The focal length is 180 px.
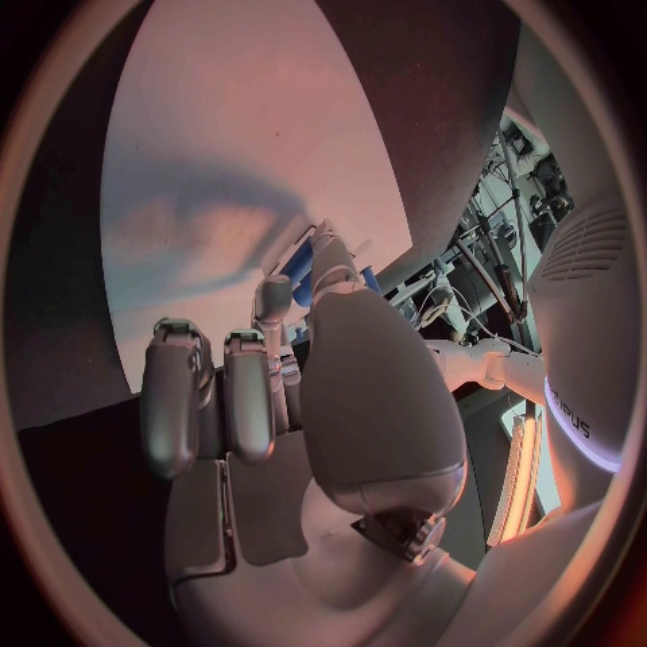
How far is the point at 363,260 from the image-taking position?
25.4cm

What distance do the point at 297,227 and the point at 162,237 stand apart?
3.60 inches

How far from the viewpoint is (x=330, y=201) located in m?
0.123

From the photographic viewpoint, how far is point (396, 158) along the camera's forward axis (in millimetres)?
111

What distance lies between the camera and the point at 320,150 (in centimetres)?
8.3

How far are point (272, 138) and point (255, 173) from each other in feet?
0.057

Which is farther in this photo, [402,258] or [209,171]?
[402,258]

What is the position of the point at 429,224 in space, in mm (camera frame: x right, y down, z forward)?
(194, -138, 267)

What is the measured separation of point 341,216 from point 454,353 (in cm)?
43.7

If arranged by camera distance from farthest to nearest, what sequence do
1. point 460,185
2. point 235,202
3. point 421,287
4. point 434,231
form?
point 421,287 → point 434,231 → point 460,185 → point 235,202

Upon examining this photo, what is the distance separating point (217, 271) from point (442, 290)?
5.281 feet

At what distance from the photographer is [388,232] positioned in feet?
0.711

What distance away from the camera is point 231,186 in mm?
76

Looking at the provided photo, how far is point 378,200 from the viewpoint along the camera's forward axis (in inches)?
5.79

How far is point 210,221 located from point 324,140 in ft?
0.236

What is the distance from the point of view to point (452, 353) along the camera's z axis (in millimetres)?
391

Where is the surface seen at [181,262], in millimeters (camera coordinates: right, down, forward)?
(-88, -31, 95)

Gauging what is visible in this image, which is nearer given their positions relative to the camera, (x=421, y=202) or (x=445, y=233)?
(x=421, y=202)

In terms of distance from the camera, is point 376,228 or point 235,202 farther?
point 376,228

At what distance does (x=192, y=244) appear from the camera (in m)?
0.090

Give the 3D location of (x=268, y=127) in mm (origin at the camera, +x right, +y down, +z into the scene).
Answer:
(-22, -69, 61)

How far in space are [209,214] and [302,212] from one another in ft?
0.206

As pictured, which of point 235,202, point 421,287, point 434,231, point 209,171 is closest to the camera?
point 209,171
